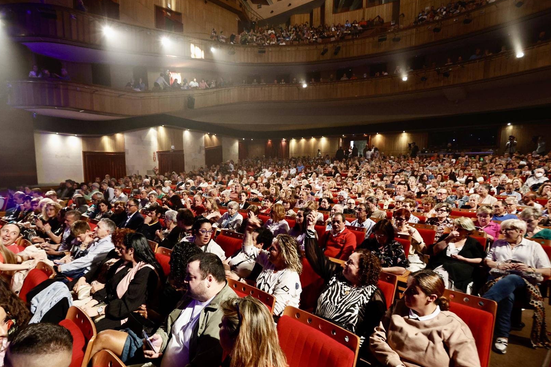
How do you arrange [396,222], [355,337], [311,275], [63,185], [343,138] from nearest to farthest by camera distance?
[355,337] → [311,275] → [396,222] → [63,185] → [343,138]

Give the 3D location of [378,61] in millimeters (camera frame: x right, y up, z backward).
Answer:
(4977, 5921, -15716)

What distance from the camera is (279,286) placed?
2.31 metres

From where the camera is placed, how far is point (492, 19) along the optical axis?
1216 centimetres

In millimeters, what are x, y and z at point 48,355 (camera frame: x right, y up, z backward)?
(-867, -657, -1096)

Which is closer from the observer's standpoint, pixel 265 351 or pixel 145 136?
pixel 265 351

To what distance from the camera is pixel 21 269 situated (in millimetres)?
2604

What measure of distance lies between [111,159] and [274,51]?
9.54 metres

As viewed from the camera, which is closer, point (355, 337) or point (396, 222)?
point (355, 337)

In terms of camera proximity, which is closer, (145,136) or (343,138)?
(145,136)

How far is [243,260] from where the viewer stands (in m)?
3.16

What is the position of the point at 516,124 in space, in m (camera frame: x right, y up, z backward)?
(10.68, 2.58, -14.49)

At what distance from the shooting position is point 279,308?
7.24ft

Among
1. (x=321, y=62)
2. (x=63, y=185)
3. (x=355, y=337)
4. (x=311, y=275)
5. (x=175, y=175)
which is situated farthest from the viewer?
(x=321, y=62)

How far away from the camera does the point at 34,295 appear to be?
2.24 meters

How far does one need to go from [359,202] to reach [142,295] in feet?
15.6

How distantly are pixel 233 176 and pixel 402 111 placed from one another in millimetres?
9135

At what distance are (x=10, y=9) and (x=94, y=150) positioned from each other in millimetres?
5454

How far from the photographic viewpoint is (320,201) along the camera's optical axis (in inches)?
231

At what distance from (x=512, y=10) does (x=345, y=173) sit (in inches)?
320

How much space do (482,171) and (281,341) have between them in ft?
38.7

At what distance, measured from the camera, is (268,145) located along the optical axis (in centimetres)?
2131

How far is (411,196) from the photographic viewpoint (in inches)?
263
